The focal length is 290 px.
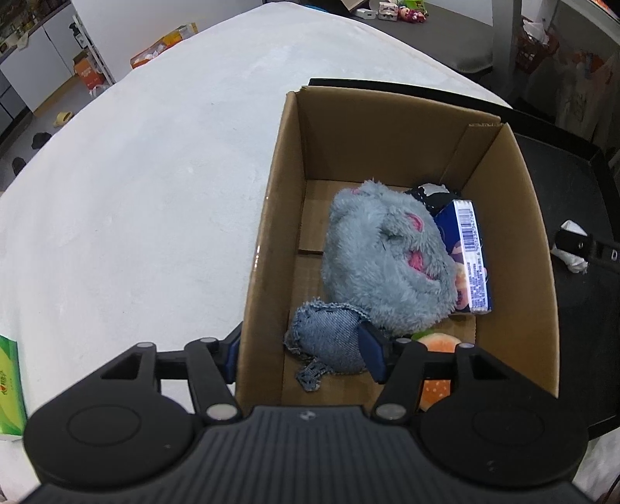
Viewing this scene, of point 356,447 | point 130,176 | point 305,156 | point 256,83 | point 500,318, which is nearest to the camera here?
point 356,447

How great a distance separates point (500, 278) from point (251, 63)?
16.04 inches

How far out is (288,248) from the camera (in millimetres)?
172

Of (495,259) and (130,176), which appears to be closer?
(495,259)

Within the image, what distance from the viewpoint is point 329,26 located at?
14.38 inches

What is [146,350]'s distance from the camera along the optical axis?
0.083 m

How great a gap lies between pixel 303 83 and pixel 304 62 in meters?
0.058

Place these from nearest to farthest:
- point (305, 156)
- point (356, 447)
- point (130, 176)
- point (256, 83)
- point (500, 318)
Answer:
point (356, 447), point (500, 318), point (305, 156), point (130, 176), point (256, 83)

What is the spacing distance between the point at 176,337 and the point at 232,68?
0.367 metres

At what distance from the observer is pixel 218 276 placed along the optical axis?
0.728 feet

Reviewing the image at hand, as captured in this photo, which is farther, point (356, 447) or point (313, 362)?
point (313, 362)

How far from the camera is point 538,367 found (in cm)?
10.4

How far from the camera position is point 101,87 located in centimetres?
85.9

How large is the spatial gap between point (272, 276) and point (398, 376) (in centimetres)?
7.7

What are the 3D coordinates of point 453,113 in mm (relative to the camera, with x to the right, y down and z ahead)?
(96, -97, 153)

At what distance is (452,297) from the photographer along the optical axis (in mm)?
147

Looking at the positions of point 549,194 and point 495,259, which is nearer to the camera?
point 495,259

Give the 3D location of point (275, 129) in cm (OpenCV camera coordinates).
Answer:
(-3.4, -13.7, 27.8)

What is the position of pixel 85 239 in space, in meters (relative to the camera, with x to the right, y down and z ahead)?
(-0.254, -0.024, 0.257)

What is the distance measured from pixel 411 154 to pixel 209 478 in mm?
218

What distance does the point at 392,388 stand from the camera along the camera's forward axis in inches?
2.73

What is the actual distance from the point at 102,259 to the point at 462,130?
1.120 feet

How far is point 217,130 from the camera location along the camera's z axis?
289 mm
